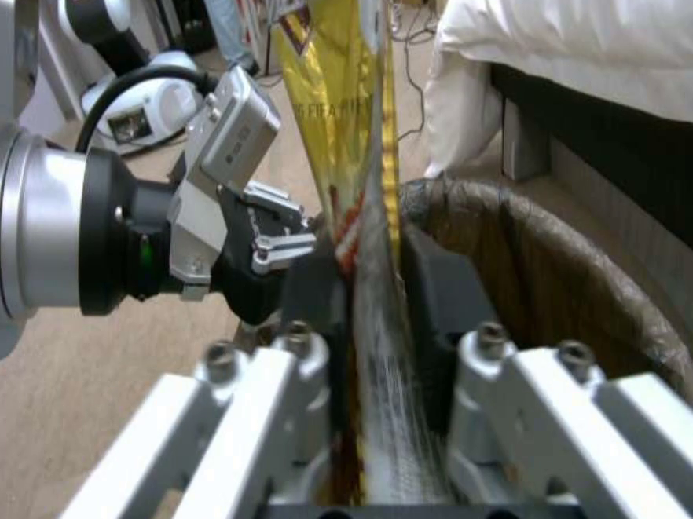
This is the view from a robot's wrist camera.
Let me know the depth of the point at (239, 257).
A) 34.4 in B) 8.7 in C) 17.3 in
B)

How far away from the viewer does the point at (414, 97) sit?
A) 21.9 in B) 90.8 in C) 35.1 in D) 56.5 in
D)

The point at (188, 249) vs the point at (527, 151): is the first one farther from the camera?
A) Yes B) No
B)

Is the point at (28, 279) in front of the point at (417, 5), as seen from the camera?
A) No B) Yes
B)

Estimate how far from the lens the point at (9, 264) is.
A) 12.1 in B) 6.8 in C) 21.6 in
B)

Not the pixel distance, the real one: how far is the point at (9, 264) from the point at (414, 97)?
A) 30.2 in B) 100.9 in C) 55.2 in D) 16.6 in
C)

